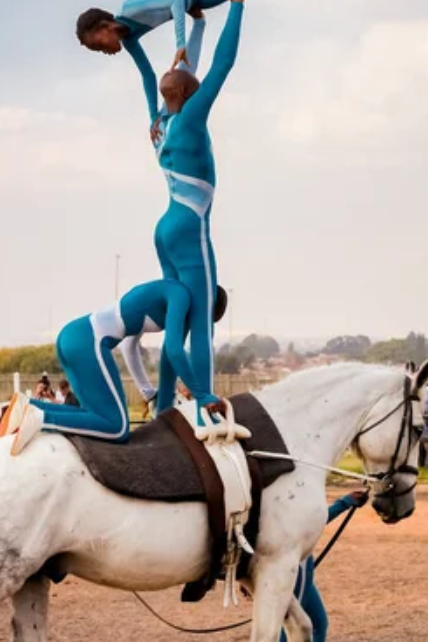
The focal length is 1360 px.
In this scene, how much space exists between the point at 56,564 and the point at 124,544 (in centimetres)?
35

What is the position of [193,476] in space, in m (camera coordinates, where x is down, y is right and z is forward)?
(0.72, -0.10, 6.31)

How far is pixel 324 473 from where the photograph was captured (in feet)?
22.0

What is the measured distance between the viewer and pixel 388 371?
704 cm

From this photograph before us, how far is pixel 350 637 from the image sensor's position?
31.3 ft

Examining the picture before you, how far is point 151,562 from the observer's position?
244 inches

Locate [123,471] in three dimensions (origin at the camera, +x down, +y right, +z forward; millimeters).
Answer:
(680, -411, 6170)

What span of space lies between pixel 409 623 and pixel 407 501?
3143mm

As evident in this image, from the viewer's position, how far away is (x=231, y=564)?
6421mm

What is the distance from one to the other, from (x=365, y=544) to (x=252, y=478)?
8107mm

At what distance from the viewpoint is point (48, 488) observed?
601 centimetres

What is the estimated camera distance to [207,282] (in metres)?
6.35

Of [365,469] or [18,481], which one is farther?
[365,469]

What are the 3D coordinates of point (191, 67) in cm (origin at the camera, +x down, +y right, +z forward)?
(-126, -11, 675)

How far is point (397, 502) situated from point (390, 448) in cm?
31

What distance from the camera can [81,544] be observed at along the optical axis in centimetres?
609

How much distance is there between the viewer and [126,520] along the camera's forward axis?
6.13m

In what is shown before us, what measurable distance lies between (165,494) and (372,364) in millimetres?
1470

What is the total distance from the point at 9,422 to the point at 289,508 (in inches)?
54.5
